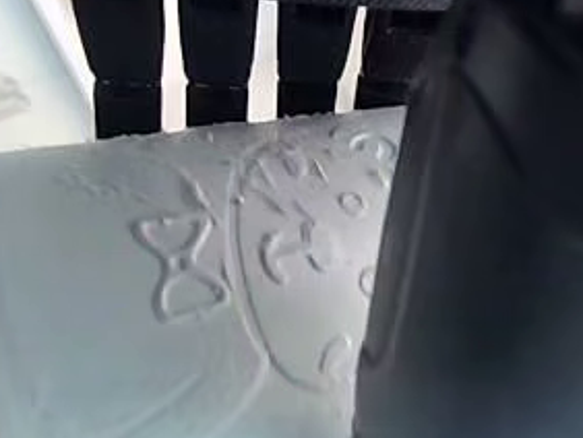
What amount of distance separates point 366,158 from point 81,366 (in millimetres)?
60

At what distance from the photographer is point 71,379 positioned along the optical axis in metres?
0.095

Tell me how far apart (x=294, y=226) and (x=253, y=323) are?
18 mm

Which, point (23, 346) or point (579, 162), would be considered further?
point (23, 346)

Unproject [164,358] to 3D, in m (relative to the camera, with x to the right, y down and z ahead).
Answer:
(-0.019, 0.021, 0.098)

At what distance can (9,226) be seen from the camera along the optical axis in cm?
10.2

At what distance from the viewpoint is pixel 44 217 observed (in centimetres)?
10.4

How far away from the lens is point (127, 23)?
4.92 inches

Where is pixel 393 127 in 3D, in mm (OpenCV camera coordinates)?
(20, -19, 124)

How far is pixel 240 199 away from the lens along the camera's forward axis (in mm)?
110

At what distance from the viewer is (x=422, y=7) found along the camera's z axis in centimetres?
10.2

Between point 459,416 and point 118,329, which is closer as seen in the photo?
point 459,416

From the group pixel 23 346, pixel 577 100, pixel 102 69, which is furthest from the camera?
pixel 102 69

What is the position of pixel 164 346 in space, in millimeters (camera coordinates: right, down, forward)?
(-19, 19, 98)

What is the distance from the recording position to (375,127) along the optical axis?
0.403 ft

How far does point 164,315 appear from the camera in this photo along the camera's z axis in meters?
0.100

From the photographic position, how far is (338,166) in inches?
4.57

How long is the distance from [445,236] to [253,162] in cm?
5.9

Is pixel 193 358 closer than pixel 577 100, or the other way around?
pixel 577 100

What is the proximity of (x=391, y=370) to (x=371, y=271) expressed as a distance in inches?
1.28

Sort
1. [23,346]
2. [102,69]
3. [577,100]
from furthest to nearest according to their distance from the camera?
1. [102,69]
2. [23,346]
3. [577,100]

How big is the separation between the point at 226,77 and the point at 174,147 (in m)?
0.030
